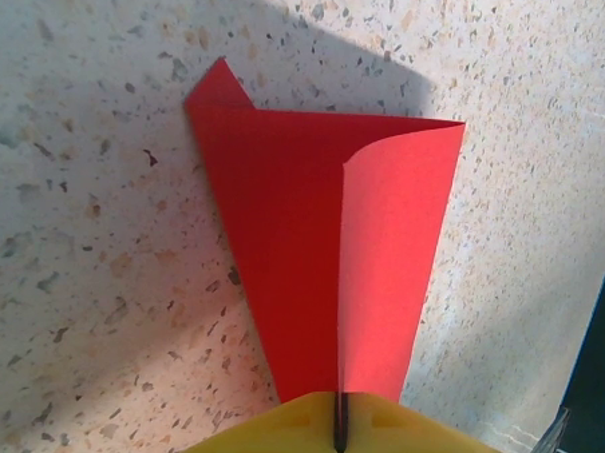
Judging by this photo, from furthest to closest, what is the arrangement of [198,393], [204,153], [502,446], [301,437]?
[502,446], [198,393], [204,153], [301,437]

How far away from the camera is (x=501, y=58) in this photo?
0.183 m

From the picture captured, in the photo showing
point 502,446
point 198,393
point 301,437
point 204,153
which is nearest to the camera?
point 301,437

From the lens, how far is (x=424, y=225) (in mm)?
159

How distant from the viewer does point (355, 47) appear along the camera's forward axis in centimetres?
12.1

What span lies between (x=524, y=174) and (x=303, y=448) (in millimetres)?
208

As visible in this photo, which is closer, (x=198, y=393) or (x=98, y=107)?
(x=98, y=107)

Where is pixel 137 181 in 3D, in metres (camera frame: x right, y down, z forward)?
(-0.027, -0.008, 0.088)

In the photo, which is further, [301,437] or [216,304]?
[216,304]

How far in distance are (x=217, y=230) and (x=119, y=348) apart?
0.093 feet

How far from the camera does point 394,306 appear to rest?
0.161 meters

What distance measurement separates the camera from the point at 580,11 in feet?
0.770

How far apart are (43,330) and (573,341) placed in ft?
1.861

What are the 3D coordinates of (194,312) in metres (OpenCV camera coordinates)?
(-0.022, 0.017, 0.107)

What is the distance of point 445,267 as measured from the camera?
0.201 metres

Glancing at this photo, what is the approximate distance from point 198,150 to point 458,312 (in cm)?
16.7

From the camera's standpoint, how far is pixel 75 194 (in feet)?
0.267

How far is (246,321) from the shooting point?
0.121 metres

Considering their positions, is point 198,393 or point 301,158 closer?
point 301,158

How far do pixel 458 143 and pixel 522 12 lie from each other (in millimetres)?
70

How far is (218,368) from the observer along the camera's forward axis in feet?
0.388

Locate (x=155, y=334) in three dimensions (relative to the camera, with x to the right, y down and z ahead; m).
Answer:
(-0.028, 0.021, 0.102)

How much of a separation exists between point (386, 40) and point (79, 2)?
7.7cm
